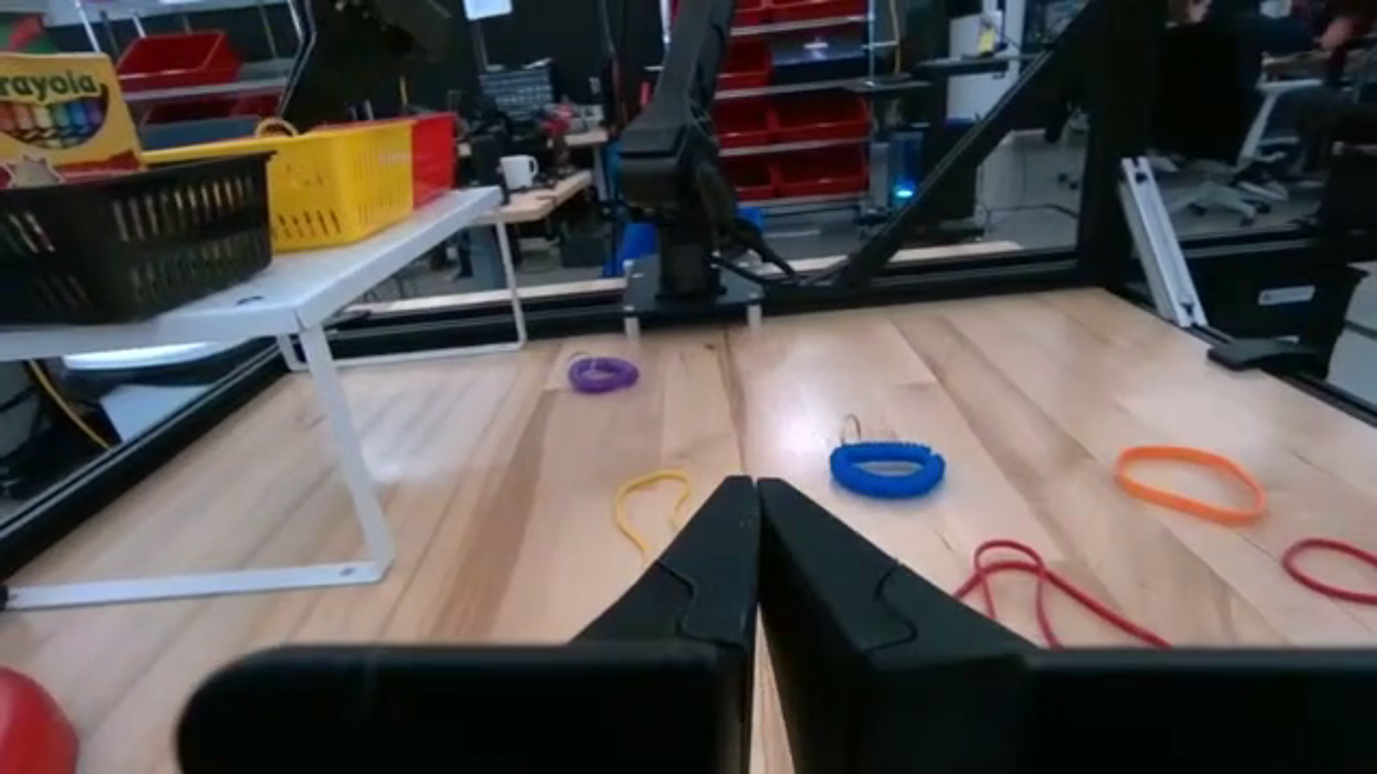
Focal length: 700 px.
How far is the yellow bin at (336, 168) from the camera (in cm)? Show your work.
Real size ≈ 5.9 cm
Opposite edges: (277, 136), (291, 249)
Apparent size = √((291 - 277)² + (249 - 136)²) = 114 px
Depth = focal length × real size / apparent size = 700 × 5.9 / 114 = 36.2 cm
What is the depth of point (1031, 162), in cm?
382.5
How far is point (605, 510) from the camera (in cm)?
36.4
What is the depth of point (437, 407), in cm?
51.3
